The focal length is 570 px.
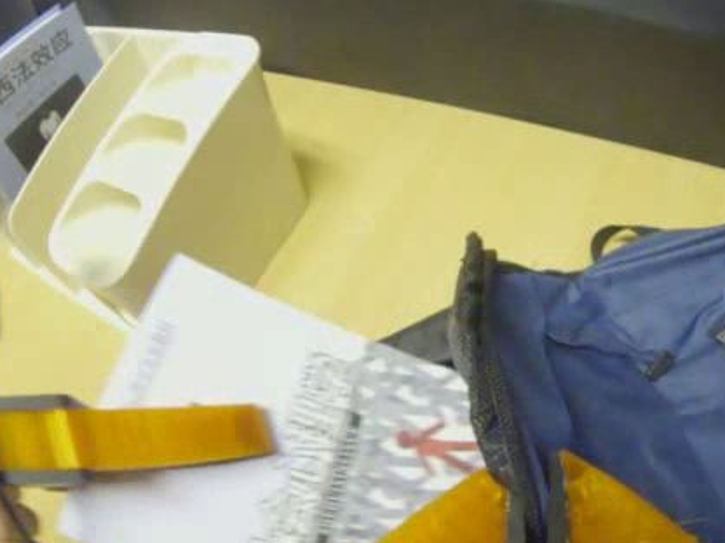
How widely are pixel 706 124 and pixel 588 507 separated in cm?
47.0

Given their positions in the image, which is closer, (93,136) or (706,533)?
(706,533)

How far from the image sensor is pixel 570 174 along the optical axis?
1.740 ft

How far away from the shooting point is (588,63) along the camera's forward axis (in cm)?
45.8

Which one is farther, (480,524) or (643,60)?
(643,60)

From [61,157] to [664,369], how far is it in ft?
1.814

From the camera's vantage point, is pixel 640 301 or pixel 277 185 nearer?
pixel 640 301

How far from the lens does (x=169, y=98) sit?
0.449 m

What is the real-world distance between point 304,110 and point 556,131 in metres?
0.305

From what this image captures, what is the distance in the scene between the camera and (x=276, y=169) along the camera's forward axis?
0.509 meters

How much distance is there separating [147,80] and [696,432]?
0.528 metres

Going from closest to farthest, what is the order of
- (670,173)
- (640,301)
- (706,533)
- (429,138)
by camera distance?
(706,533) → (640,301) → (670,173) → (429,138)

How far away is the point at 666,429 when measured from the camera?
0.329m

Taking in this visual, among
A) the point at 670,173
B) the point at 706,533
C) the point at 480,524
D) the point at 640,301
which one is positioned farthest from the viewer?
the point at 670,173

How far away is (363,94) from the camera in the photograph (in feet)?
2.217

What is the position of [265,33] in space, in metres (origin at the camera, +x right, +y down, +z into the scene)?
(-0.140, -0.335, 0.673)

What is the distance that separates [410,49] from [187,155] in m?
0.301

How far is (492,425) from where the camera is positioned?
0.452 ft

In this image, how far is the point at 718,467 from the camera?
30.2 centimetres

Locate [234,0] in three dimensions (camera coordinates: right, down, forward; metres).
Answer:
(-0.186, -0.378, 0.647)

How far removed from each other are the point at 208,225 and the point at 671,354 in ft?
1.207

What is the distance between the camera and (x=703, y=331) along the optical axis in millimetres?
356

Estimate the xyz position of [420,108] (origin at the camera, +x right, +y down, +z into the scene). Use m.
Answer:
(0.061, -0.213, 0.636)
